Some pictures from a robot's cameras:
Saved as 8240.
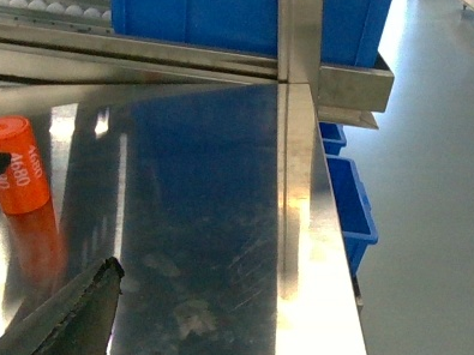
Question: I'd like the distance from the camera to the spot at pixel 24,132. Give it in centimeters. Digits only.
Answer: 45

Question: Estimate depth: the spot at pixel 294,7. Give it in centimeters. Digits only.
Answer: 68

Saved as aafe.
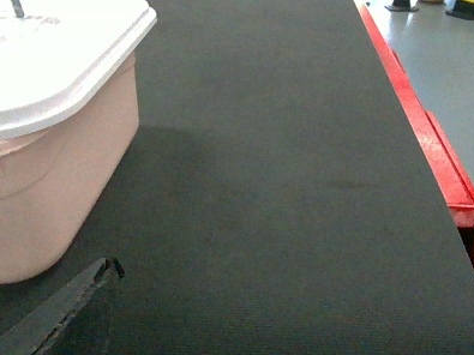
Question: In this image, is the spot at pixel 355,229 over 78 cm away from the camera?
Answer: nope

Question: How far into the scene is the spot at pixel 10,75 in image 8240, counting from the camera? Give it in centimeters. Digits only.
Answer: 80

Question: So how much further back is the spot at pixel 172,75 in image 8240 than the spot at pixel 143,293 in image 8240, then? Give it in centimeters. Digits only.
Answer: 39

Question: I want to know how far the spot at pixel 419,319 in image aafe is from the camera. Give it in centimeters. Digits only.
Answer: 37

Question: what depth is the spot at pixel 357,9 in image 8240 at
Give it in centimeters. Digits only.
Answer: 76

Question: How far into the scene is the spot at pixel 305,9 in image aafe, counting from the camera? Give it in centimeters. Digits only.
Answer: 115

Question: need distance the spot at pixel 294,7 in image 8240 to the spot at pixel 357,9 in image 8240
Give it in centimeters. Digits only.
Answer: 14

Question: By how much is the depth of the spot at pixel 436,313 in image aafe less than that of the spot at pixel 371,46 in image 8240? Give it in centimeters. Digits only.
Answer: 42

